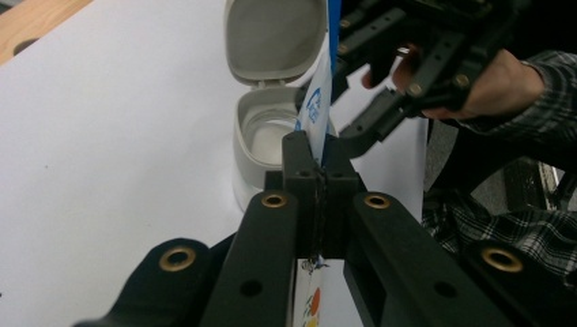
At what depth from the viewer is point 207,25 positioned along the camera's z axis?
0.43 meters

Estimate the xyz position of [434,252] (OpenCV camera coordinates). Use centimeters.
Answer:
(3.0, 1.8, 6.0)

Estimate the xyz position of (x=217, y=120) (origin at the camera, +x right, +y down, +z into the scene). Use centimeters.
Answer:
(-8.4, -5.0, 34.5)

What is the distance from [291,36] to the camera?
0.728ft

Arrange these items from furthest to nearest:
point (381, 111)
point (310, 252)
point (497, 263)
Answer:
point (381, 111)
point (310, 252)
point (497, 263)

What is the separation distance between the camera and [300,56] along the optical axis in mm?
239

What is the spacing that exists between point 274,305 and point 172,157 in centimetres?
29.0

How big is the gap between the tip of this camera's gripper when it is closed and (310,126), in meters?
0.02

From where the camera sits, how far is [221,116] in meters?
0.35

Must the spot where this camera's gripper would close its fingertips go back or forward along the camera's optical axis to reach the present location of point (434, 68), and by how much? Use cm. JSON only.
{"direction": "forward", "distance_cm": 5.4}

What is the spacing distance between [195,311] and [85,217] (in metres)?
0.27

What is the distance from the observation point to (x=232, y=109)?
358mm

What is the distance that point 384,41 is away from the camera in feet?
0.60

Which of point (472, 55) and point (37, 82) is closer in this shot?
point (472, 55)

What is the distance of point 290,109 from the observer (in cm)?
25.4

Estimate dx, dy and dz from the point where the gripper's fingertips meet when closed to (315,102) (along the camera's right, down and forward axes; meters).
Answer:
(0.001, -0.026, 0.007)

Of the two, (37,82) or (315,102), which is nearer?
(315,102)

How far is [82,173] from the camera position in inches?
11.25

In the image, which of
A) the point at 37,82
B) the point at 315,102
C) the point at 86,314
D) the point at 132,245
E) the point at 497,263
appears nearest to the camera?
the point at 497,263

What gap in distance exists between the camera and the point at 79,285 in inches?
9.30

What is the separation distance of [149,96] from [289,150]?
0.30 meters

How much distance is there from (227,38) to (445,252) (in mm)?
196

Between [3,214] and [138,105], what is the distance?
15.8 cm

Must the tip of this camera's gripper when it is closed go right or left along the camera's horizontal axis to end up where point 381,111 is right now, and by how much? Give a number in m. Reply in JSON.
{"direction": "right", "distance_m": 0.042}

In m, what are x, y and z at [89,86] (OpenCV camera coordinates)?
(-0.233, -0.090, 0.342)

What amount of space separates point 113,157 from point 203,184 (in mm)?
96

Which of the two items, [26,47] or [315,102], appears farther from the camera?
[26,47]
